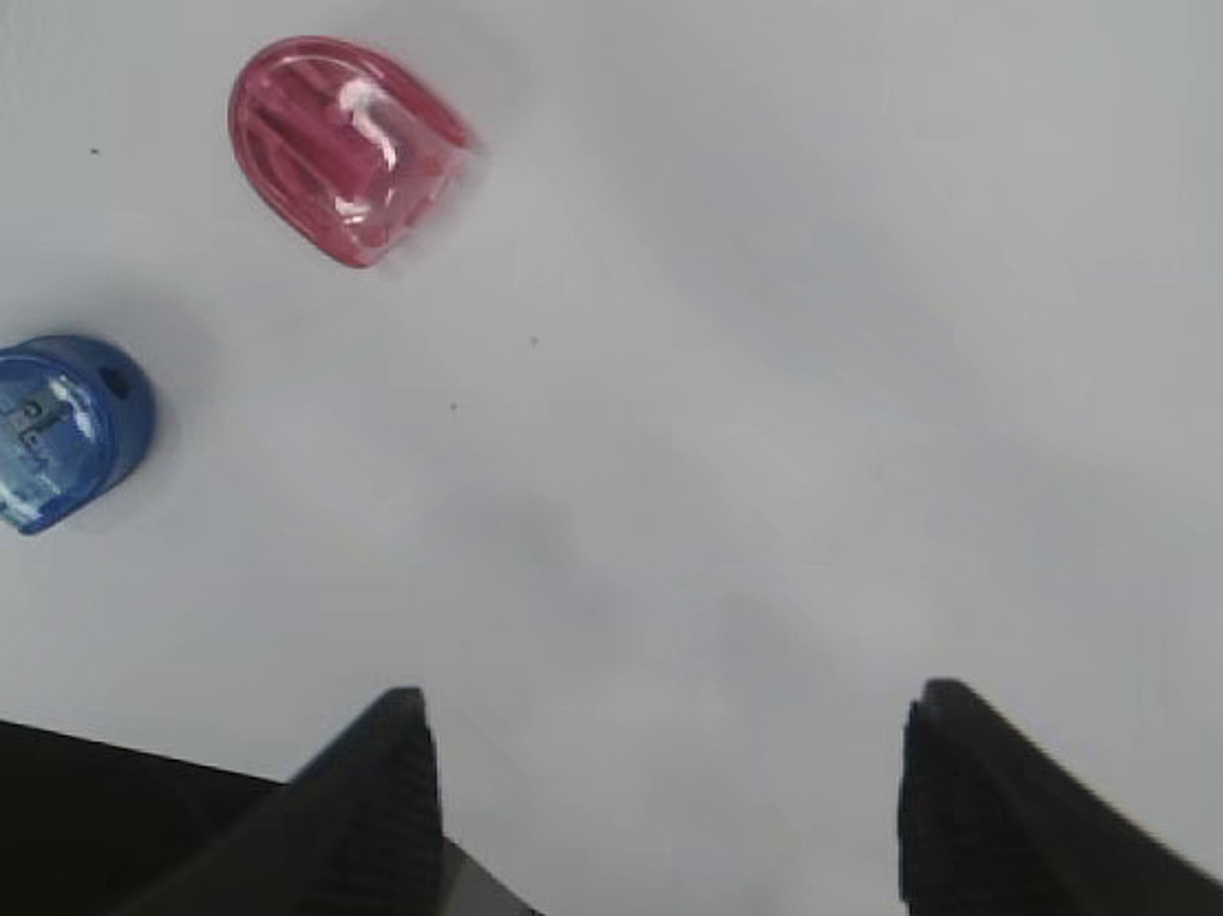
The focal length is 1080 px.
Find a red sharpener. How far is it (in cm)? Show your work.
Position in the image: (343, 148)
Edge pixels: (275, 210), (403, 66)
Apparent size = sqrt((403 - 275)^2 + (210 - 66)^2) = 193 px
True size ≈ 3.7 cm
Depth = focal length * true size / apparent size = 1080 * 3.7 / 193 = 20.7 cm
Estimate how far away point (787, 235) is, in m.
0.231
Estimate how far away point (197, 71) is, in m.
0.222
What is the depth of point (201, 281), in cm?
23.5
